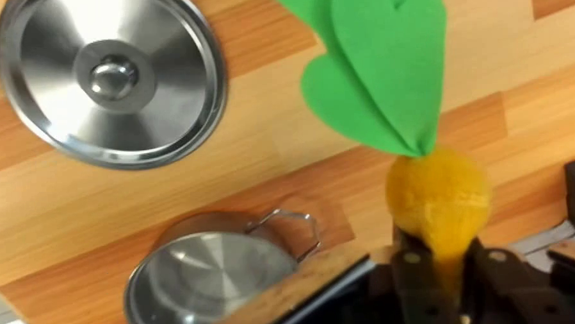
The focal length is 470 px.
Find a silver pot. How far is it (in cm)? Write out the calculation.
Position in the image: (218, 259)
Opposite edges: (126, 316), (292, 212)
Apparent span = √((292 − 126)² + (316 − 212)²) = 196 px
Physical span ≈ 11.0 cm
Depth = focal length × physical span / apparent span = 470 × 11.0 / 196 = 26.4 cm
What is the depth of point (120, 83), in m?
0.224
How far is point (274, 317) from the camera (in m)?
0.101
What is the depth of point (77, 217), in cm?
25.8
